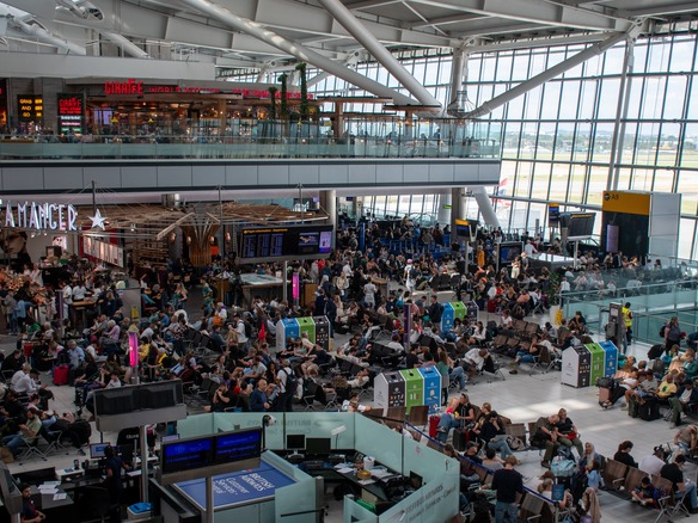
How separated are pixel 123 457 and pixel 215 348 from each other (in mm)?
7824

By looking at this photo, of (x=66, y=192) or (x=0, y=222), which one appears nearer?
(x=0, y=222)

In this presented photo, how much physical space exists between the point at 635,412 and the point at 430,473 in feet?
22.2

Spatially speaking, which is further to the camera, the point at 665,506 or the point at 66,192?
the point at 66,192

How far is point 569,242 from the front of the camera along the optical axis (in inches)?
1436

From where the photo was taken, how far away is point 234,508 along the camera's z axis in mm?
11769

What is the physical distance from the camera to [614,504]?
523 inches

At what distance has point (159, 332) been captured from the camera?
21658 millimetres

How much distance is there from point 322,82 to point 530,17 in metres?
33.7

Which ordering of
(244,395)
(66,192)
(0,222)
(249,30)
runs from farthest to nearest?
(249,30), (66,192), (0,222), (244,395)

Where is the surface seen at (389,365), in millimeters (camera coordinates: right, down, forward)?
(930, 2429, 20072)

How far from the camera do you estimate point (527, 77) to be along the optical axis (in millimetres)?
45436

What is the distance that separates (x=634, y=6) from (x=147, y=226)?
22.0m

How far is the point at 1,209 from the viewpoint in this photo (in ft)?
85.1

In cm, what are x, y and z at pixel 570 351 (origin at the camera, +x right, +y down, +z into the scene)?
(500, 203, 1945)

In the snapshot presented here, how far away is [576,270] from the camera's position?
2990 centimetres

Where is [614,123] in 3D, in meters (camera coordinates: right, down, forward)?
(11.76, -6.10, 38.14)

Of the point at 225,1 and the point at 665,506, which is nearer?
the point at 665,506

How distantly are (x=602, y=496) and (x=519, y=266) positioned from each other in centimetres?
1700

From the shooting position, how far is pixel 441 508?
1163 cm

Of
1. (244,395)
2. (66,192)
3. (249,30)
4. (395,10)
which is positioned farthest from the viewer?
(395,10)

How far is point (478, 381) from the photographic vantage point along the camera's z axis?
19.9 m

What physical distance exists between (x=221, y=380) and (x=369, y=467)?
4.92m
